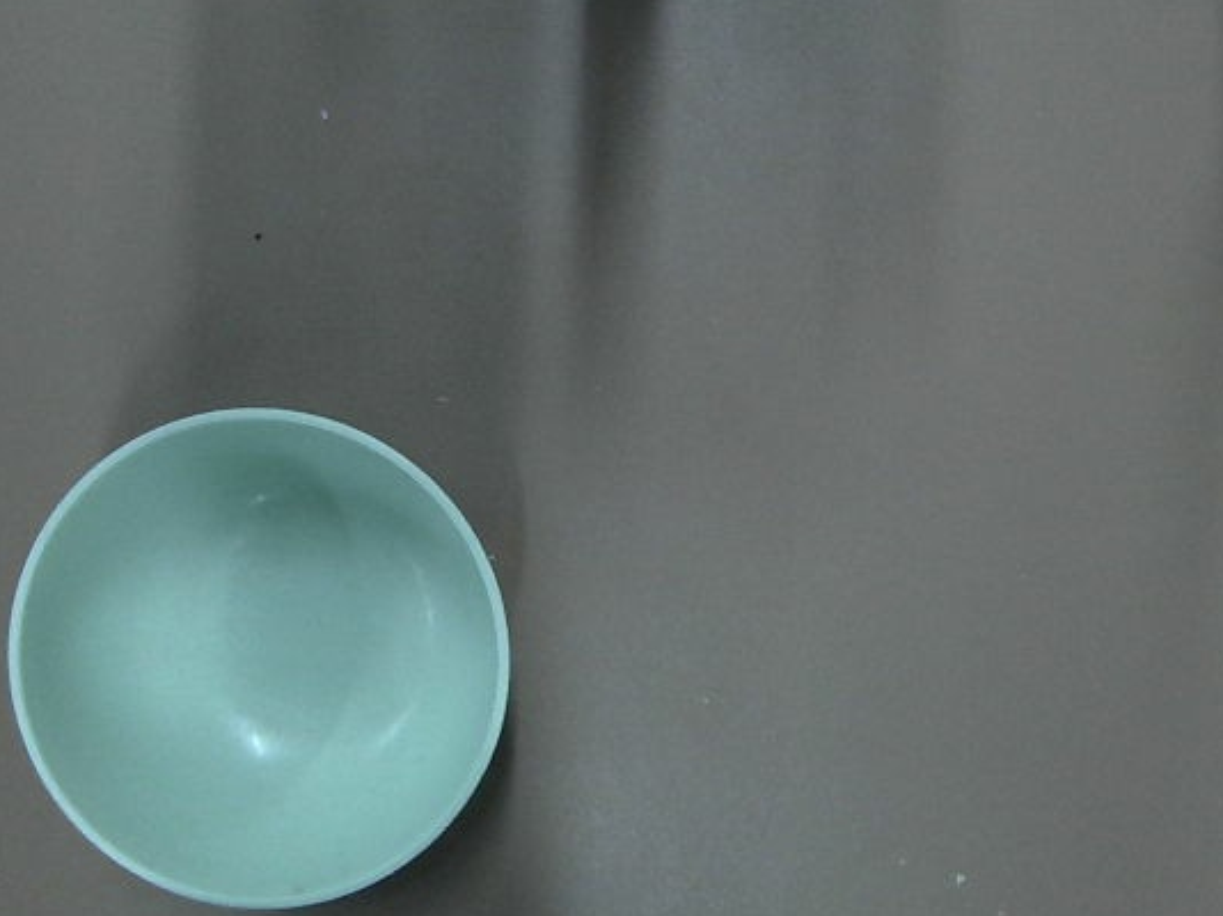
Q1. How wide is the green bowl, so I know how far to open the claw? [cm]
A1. That'd be about 13.4 cm.

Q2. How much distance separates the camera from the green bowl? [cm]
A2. Its depth is about 33.9 cm.

